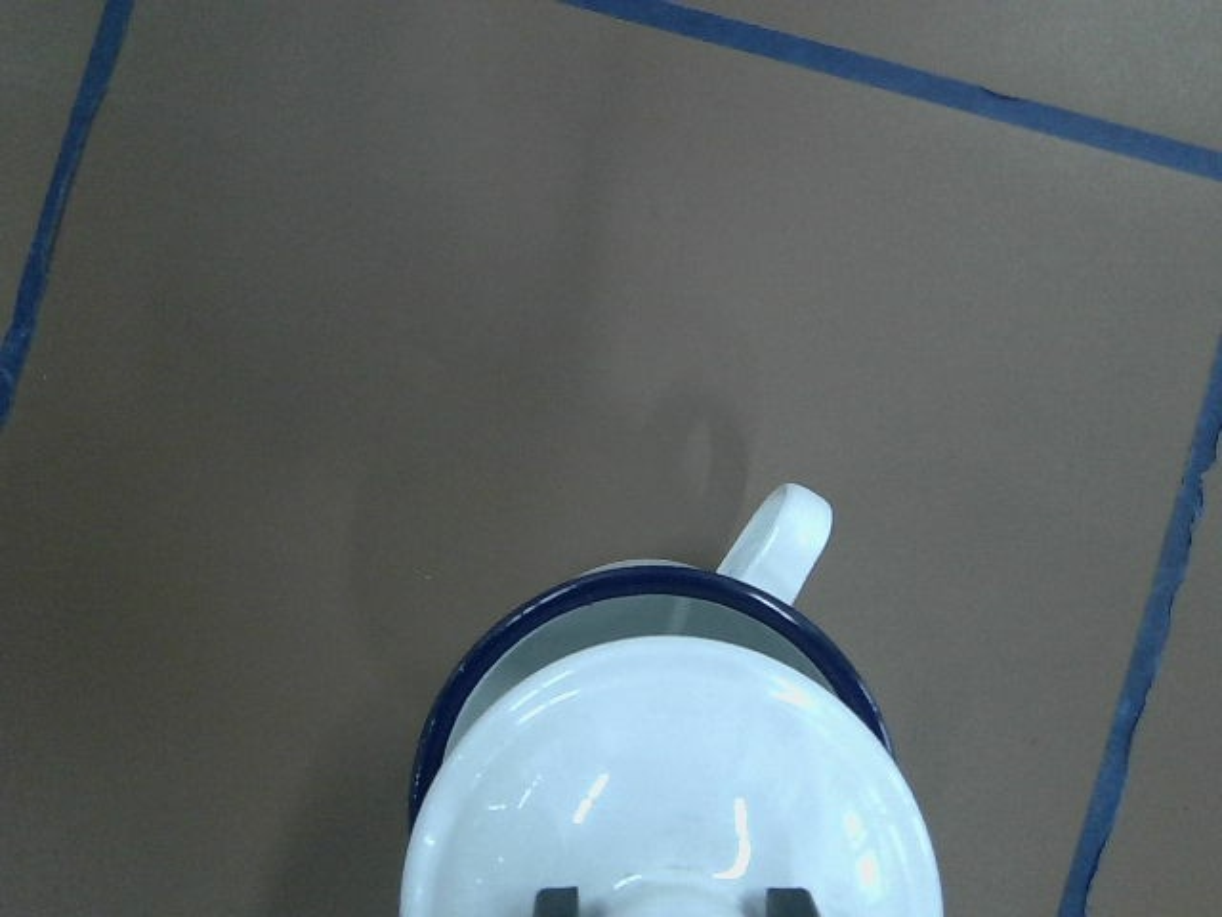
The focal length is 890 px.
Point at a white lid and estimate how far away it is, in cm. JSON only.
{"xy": [669, 784], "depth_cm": 15.6}
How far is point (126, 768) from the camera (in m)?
0.304
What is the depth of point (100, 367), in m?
0.307
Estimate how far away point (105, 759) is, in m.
0.304
